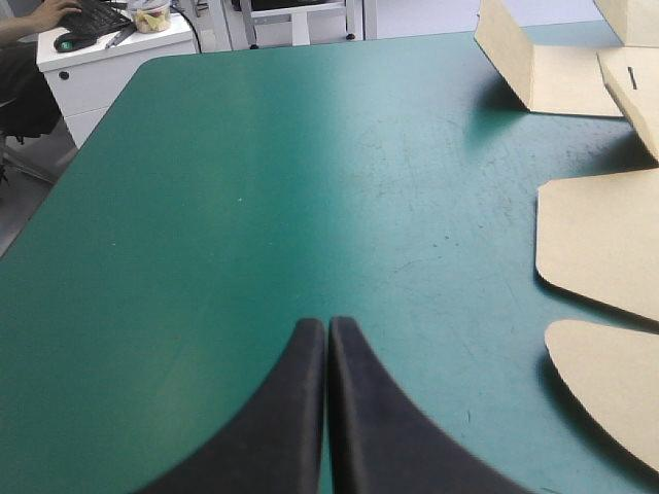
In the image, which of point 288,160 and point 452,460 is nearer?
point 452,460

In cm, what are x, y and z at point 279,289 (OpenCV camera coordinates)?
(-3.1, 4.7, 34.9)

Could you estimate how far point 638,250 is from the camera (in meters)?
0.34

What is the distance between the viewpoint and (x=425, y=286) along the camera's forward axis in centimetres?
33.6

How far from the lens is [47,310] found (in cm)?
35.5

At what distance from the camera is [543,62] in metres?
0.58

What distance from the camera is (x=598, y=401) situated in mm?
261

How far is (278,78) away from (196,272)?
1.080 feet

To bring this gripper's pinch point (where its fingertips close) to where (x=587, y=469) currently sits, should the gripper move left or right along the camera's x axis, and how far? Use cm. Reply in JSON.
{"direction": "right", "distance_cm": 12.1}

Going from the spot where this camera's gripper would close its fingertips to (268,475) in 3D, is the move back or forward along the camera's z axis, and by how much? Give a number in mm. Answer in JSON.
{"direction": "back", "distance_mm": 59}

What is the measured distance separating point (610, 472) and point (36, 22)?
170.6 centimetres

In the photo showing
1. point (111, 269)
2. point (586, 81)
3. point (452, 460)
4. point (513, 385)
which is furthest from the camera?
point (586, 81)

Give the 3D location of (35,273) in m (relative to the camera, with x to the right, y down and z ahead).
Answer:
(-0.216, 0.039, 0.384)

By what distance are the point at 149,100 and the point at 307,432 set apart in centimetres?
59.5

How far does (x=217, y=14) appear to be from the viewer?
4.862 ft

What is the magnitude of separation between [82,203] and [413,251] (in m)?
0.29

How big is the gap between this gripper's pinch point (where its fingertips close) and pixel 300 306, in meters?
0.22

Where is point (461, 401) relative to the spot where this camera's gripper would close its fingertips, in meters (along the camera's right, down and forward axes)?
(0.071, 0.064, 0.152)

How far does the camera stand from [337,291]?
341 millimetres

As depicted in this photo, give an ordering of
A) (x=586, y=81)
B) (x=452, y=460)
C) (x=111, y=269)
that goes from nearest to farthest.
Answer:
(x=452, y=460), (x=111, y=269), (x=586, y=81)

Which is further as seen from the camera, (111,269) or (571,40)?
(571,40)

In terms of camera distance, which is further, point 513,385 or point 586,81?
point 586,81

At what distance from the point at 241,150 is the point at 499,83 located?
28.9cm

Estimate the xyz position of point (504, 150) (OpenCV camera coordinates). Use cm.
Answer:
(15.8, -6.3, 45.3)

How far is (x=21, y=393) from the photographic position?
0.30 m

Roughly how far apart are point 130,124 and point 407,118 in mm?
299

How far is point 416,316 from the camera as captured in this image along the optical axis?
12.51 inches
